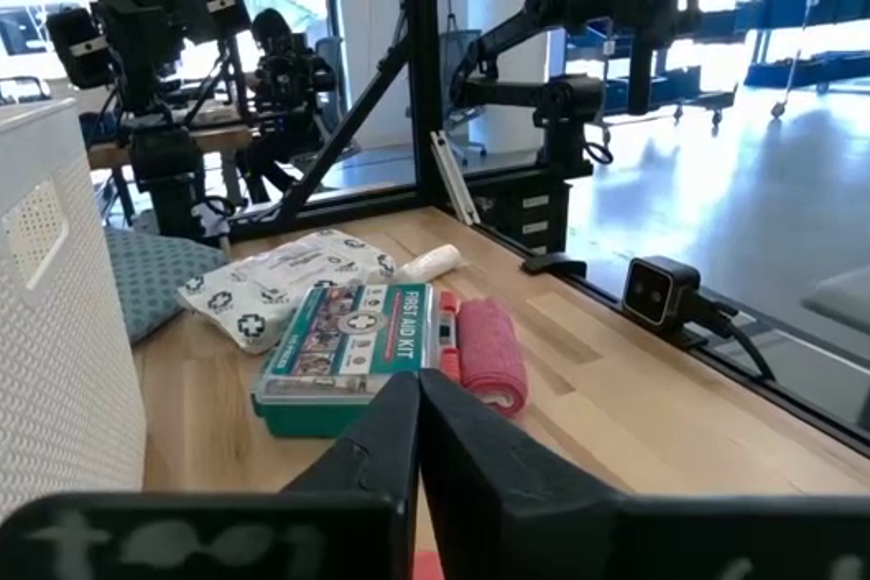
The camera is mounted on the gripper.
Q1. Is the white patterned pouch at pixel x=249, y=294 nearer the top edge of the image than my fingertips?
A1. Yep

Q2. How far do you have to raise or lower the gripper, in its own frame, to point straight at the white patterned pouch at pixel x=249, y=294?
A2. 10.2 centimetres down

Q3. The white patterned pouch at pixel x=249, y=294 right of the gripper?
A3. Nope

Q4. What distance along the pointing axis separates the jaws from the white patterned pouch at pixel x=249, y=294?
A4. About 35.4 centimetres

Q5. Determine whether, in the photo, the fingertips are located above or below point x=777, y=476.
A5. Above

